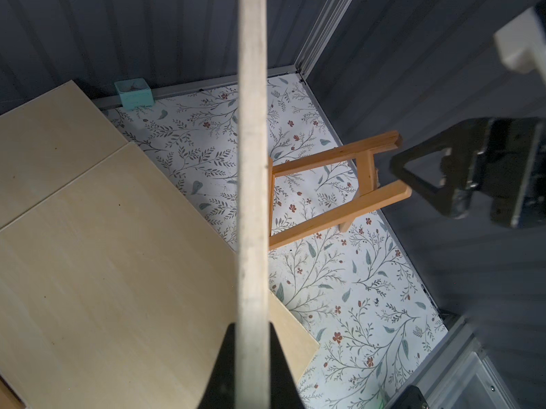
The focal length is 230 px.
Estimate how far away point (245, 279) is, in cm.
6.4
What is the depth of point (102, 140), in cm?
38.0
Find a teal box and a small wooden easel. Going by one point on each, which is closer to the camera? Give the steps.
Teal box: pixel (133, 89), depth ≈ 45.0 cm
Small wooden easel: pixel (373, 197), depth ≈ 27.9 cm
Depths: 27.9 < 45.0
Closer to the camera: small wooden easel
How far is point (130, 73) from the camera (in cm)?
46.2
